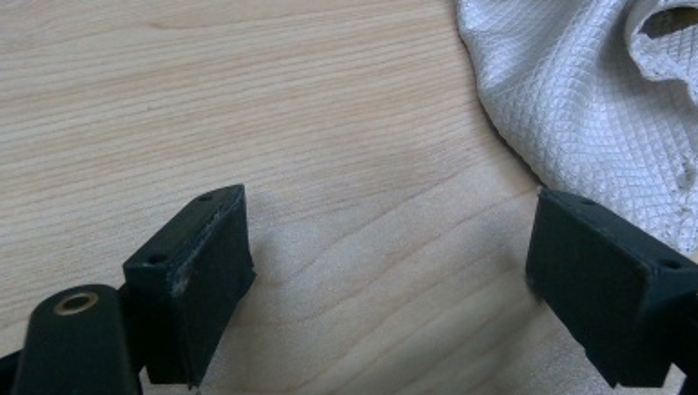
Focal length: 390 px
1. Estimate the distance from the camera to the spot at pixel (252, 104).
about 12.9 centimeters
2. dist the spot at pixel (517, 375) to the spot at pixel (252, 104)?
about 10.8 centimeters
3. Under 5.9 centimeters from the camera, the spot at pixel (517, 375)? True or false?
false
